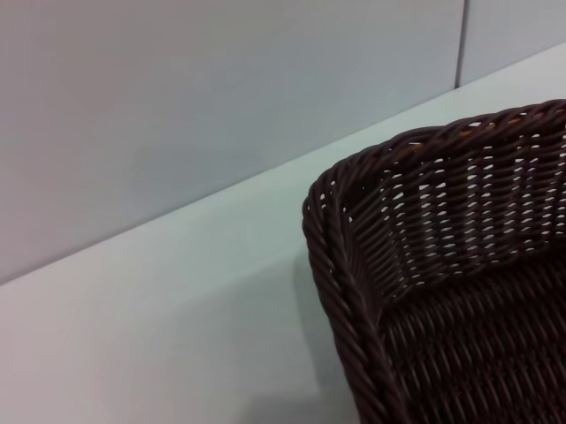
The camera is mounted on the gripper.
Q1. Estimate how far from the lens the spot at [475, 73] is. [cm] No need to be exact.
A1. Roughly 51 cm from the viewpoint.

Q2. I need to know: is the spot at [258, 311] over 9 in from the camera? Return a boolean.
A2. True

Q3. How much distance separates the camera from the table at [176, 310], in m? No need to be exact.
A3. The camera is 0.42 m from the table at [176, 310].

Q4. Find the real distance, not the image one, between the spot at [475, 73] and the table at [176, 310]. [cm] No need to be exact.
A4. roughly 35 cm

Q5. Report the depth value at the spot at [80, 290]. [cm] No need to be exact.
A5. Close to 45 cm.

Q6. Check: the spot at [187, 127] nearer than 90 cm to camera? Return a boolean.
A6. True

